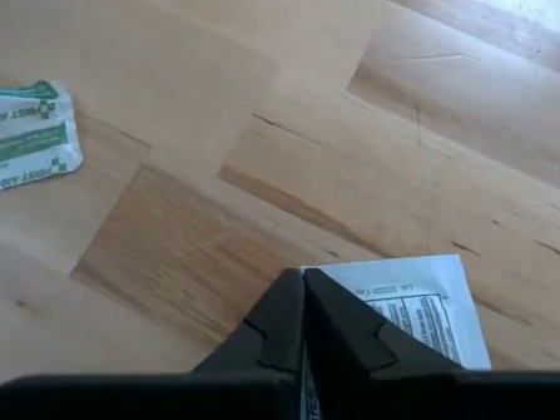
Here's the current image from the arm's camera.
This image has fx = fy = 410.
I want to know how far pixel (497, 288) is from pixel (18, 158).
[a] 0.083 metres [b] 0.442 metres [c] 0.253 metres [d] 0.145 metres
d
Along the viewing direction, how far away is pixel (405, 235)?
[a] 0.121 metres [b] 0.184 metres
a
Measure the straight-line distance from pixel (405, 235) to pixel (286, 153).
[a] 0.061 metres [b] 0.043 metres
b
Tell me the distance between the camera and pixel (459, 291).
[a] 0.365 metres [b] 0.248 metres [c] 0.169 metres [d] 0.115 metres
d
Check if pixel (18, 158) is closer to camera than pixel (356, 344).
[a] No [b] Yes
a
What's the distance from my viewpoint to pixel (286, 153)?
[a] 0.186 metres [b] 0.125 metres [c] 0.084 metres
b
How far is pixel (153, 370) from where the picture was taken?
[a] 0.922 metres [b] 0.444 metres [c] 0.214 metres [d] 0.103 metres
d
Please report the distance between the lens and pixel (497, 288).
[a] 0.119 metres [b] 0.239 metres [c] 0.169 metres [d] 0.339 metres
a
